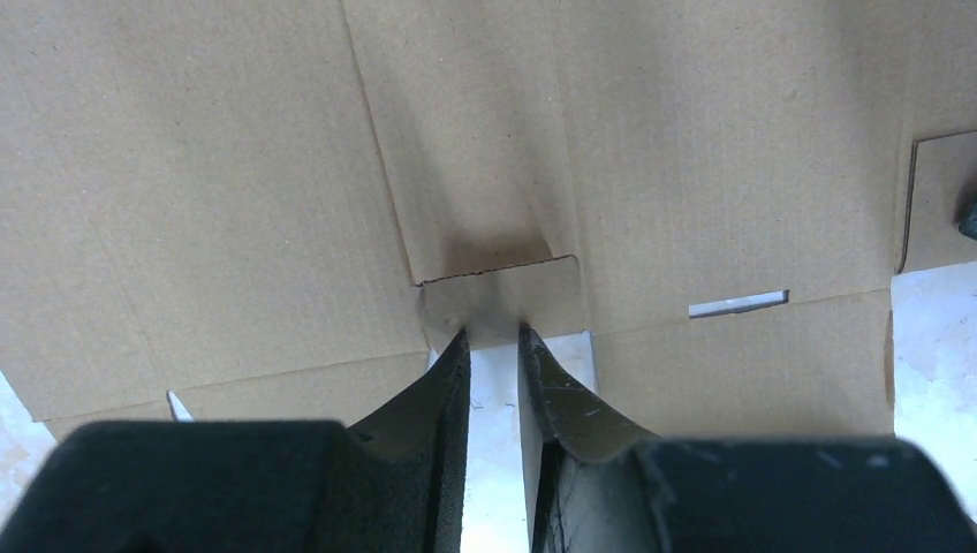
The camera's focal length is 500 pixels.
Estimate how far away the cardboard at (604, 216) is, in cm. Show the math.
True size ≈ 27.0 cm
Edges: (9, 216), (928, 216)
Size in pixels = 928 − 9 = 919 px
Depth = focal length × true size ÷ size in pixels = 500 × 27.0 ÷ 919 = 14.7 cm
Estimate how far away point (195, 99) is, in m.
0.14
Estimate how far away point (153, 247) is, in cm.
14.9
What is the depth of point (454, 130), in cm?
13.7
